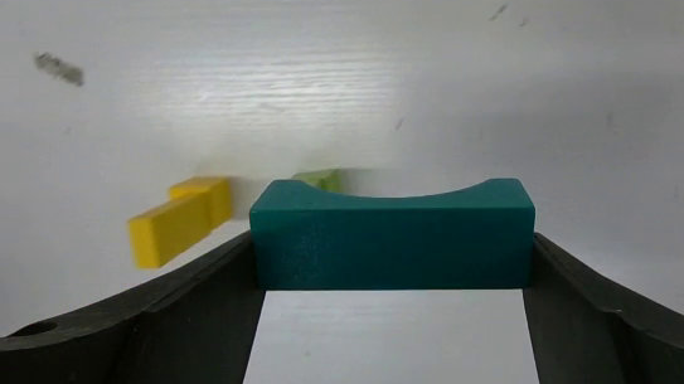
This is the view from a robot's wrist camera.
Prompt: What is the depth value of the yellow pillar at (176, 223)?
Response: Around 247mm.

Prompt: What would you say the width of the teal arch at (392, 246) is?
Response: Around 25mm.

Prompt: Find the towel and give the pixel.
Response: Towel not visible.

